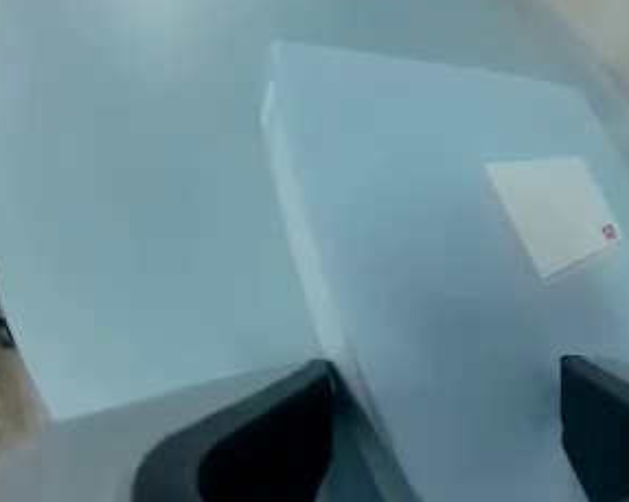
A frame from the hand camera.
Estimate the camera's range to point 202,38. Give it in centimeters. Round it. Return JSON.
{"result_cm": 17}
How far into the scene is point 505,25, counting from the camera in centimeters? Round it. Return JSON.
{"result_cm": 30}
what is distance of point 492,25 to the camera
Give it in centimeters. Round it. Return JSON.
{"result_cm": 28}
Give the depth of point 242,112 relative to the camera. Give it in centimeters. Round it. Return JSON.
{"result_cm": 16}
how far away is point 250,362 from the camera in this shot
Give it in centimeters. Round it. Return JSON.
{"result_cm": 12}
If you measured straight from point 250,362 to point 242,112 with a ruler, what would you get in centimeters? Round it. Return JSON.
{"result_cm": 11}
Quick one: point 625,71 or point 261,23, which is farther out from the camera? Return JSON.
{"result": "point 625,71"}
